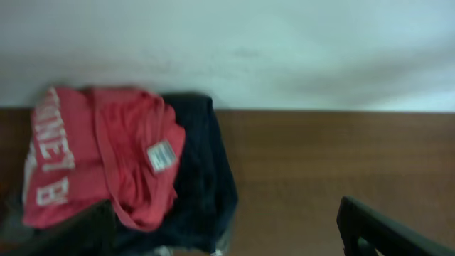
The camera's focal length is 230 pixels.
### Horizontally speaking, is the red cloth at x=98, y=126 right of the tool tip? Return JSON.
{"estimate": false}

### wrist camera vertical offset from the gripper's centerline to the black garment at x=193, y=227
Answer in mm. Roughly is fine. Return JSON. Use signs: + is up.
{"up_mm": -193}

### Left or right: where is the black garment at x=193, y=227 relative to the jaws? Return JSON.
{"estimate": "left"}

### What's the distance to the black garment at x=193, y=227 from the camera position? Answer in mm. Roughly is fine. Return JSON.
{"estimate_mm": 321}

### How much does the wrist need to advance for the fingertips to be even with the red cloth? Answer in mm. Roughly is fine. Return JSON.
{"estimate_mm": 212}

